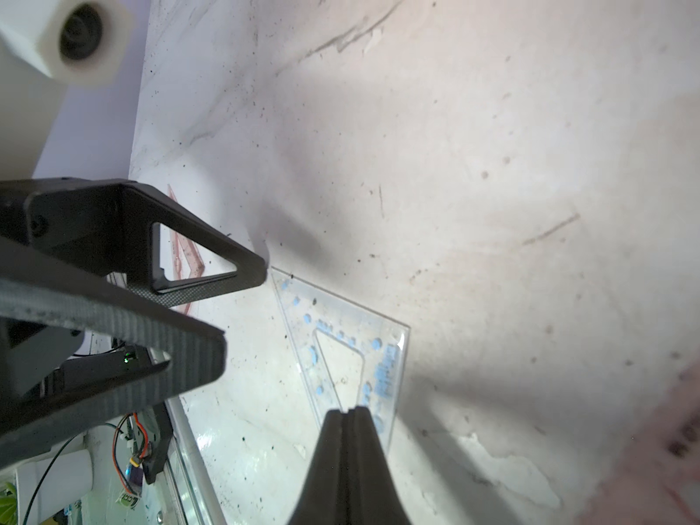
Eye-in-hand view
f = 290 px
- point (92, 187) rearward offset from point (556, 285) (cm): 5.0
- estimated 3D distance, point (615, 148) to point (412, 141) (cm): 5.4
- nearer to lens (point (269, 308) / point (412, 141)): point (412, 141)
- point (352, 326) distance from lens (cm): 12.2
